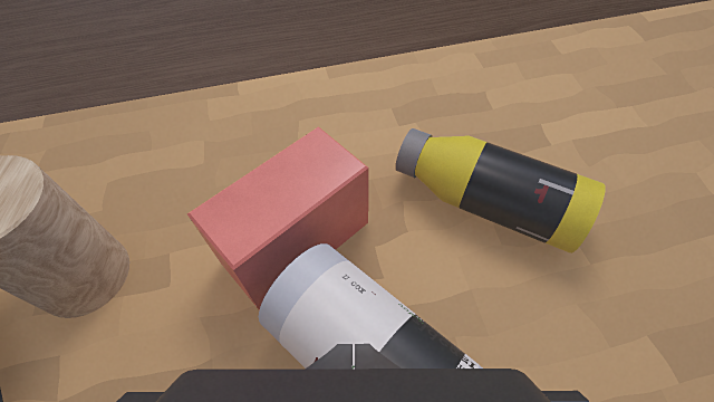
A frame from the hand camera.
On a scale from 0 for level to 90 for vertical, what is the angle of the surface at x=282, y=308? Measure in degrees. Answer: 39 degrees
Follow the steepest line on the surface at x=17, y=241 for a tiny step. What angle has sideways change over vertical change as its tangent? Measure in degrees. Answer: 0 degrees
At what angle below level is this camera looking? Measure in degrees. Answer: 56 degrees
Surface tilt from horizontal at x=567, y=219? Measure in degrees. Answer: 50 degrees
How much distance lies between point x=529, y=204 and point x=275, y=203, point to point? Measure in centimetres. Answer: 14 cm
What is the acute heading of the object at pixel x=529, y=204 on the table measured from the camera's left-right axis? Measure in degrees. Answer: 28 degrees
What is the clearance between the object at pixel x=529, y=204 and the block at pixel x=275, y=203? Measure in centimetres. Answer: 3 cm
